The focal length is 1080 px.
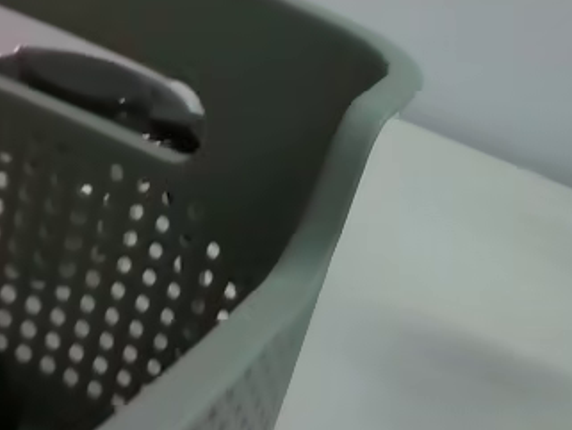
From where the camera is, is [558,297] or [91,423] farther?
[558,297]

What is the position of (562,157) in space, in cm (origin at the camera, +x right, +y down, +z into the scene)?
(21.8, -4.6, 84.7)

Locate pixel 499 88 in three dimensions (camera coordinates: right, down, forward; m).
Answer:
(0.168, -0.100, 0.847)

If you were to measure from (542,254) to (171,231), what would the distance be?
39.7 cm

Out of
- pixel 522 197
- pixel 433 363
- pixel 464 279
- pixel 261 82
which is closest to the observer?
pixel 261 82

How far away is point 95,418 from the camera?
0.392m

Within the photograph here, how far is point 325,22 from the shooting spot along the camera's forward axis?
314 mm

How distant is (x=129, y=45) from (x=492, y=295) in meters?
0.339

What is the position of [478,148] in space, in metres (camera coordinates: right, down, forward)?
(0.155, -0.054, 0.870)

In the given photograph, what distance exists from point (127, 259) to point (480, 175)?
47.5 cm

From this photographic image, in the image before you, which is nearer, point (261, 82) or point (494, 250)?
point (261, 82)

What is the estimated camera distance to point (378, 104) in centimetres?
25.6

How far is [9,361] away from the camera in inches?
15.82

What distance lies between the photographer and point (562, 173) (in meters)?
0.851

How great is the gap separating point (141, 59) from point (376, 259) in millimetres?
306

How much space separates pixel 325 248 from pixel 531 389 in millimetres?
321

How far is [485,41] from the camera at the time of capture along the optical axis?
0.840m

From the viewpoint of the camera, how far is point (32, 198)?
0.380m

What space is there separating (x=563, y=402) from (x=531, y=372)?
0.026m

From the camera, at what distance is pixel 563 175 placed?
85.1 cm

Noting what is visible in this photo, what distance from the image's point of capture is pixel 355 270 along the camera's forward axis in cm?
61.0

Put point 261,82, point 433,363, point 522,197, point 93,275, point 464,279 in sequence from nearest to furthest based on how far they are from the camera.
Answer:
point 261,82
point 93,275
point 433,363
point 464,279
point 522,197

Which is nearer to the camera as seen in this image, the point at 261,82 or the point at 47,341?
the point at 261,82
